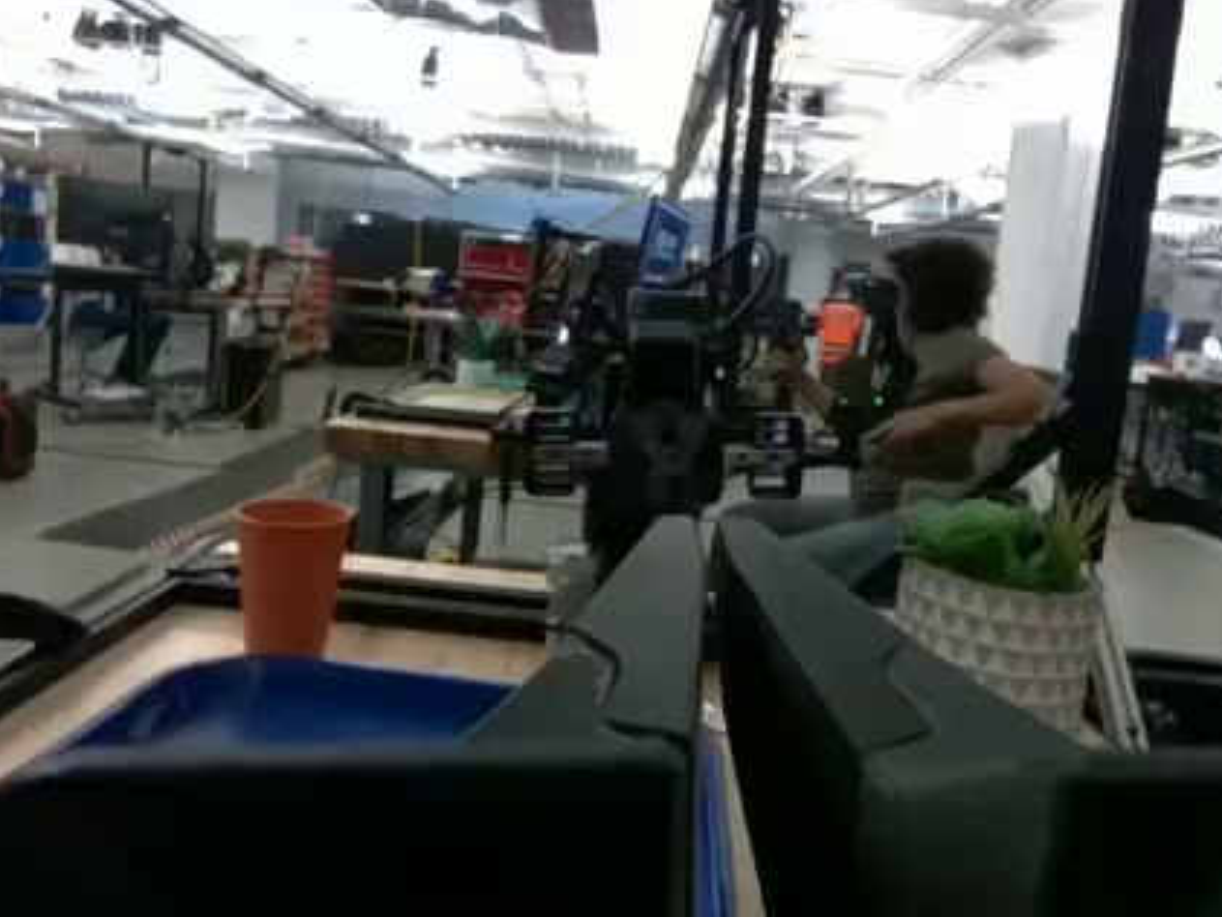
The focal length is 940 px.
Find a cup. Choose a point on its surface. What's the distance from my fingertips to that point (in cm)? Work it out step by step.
Where the fingertips would meet: at (732, 567), depth ≈ 11.0 cm
Cup: at (294, 529), depth ≈ 63.1 cm
Ahead = object depth - fingertip depth = 63.1 - 11.0 = 52.1 cm
Right of the fingertips ≈ -24.6 cm
Down from the fingertips ≈ 6.6 cm
Straight-line distance = √(ahead² + right² + down²) = √(52.1² + (-24.6)² + 6.6²) = 58.0 cm
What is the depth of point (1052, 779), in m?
0.039
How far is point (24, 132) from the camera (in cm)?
530.2
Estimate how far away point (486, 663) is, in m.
0.698
